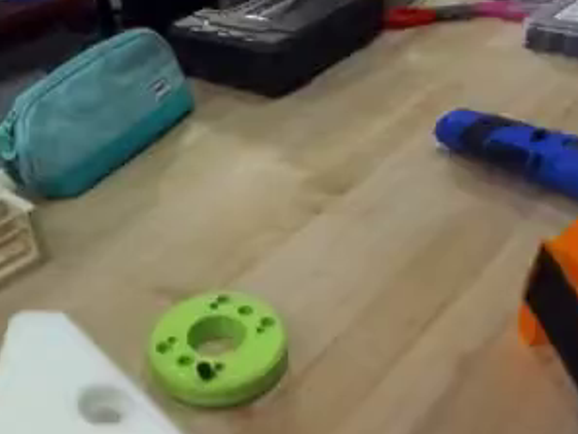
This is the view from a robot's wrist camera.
Q: Which is the more faraway one, the bright green disc at 216,347 or the blue screwdriver at 573,170?
A: blue screwdriver
Q: How far away from the viewer does the teal pouch at 98,109 sit (cm)? Number only.
A: 65
Q: depth of point 92,96
(Unit: cm) Number only.
A: 65
Q: How far from the camera would you say point 61,127 is (cm)? Number only.
A: 62
Q: what depth is point 117,154 at
(Unit: cm) Number only.
A: 67
Q: Please tell me the depth of point 232,193 as seen from the camera. (Unit: cm) Number only.
A: 63
Q: Point 115,135 or point 448,378: which one is nearer the camera?
A: point 448,378
